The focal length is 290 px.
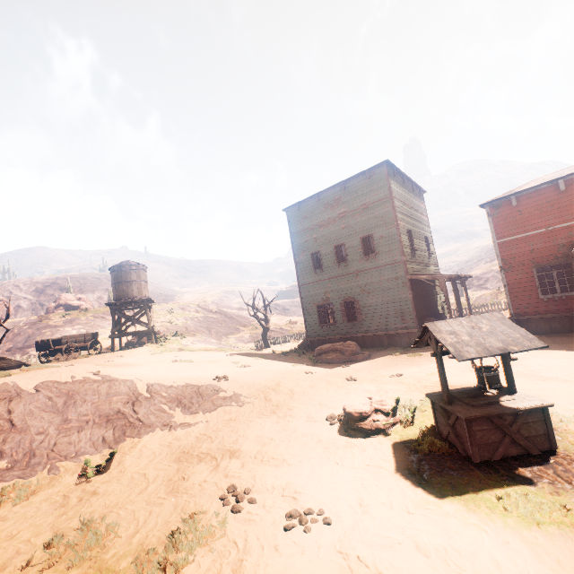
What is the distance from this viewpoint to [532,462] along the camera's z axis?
465 cm

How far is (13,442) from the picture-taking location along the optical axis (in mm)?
7281

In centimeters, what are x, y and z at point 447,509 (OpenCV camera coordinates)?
(219, 303, 390)

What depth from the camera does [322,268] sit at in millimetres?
20453

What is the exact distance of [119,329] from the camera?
74.3 feet

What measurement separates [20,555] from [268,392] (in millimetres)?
6785

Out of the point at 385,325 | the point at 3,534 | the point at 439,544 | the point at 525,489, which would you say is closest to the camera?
the point at 439,544

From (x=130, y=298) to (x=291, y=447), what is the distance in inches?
724

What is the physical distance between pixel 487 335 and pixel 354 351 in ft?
35.8

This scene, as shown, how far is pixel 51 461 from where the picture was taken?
7102mm

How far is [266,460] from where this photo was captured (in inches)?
238

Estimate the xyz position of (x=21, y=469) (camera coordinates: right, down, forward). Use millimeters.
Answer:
(-6313, 4347, 6836)

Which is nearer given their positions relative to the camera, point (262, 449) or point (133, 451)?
point (262, 449)

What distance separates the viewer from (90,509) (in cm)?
529

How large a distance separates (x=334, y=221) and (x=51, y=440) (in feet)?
57.9

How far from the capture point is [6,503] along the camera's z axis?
20.0 feet

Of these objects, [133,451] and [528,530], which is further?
[133,451]

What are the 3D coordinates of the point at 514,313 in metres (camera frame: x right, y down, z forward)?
(11.68, 1.36, 14.74)

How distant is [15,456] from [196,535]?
6068 millimetres

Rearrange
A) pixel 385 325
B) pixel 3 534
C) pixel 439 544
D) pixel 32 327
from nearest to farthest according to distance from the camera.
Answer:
1. pixel 439 544
2. pixel 3 534
3. pixel 385 325
4. pixel 32 327

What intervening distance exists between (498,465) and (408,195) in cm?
1869

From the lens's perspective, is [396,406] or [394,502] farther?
[396,406]

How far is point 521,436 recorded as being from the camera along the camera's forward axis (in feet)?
15.9
